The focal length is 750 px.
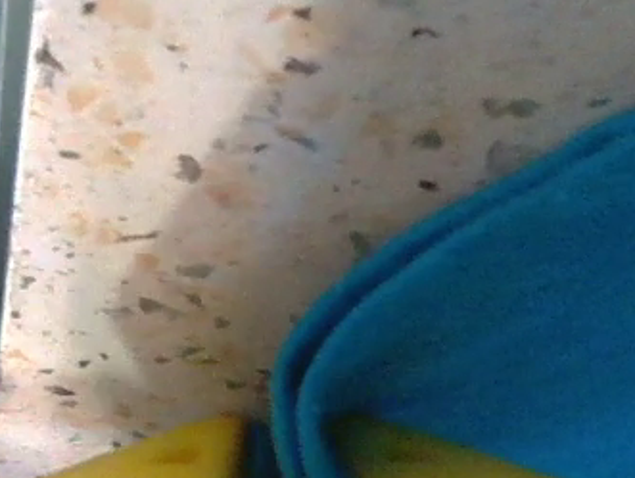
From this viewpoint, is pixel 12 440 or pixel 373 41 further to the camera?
pixel 12 440

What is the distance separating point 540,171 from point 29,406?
0.210 ft

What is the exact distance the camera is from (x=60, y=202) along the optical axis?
6.5 centimetres

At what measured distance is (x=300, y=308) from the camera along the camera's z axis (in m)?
0.075

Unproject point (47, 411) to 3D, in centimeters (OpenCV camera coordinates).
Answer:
(-3.2, 2.0, 9.0)

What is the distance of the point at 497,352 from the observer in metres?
0.076

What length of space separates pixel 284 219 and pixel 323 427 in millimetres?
29

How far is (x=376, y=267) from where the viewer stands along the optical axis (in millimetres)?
68

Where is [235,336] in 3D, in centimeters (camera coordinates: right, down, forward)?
(-0.9, 1.0, 7.9)

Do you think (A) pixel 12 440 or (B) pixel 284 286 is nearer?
(B) pixel 284 286

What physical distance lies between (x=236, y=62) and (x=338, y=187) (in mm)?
15

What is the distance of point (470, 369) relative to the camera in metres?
0.078

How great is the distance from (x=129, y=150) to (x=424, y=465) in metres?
0.043

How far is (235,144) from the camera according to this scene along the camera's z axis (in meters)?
0.060

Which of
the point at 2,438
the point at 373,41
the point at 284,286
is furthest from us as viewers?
the point at 2,438

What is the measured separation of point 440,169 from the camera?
62mm

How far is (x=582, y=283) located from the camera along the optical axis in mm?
69

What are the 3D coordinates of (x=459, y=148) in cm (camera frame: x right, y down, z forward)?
(1.1, -0.7, 6.1)

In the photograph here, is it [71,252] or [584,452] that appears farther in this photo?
[584,452]

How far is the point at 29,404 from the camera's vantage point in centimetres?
8.9

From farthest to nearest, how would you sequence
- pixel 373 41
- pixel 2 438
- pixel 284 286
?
pixel 2 438 > pixel 284 286 > pixel 373 41

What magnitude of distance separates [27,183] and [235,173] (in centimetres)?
1.8
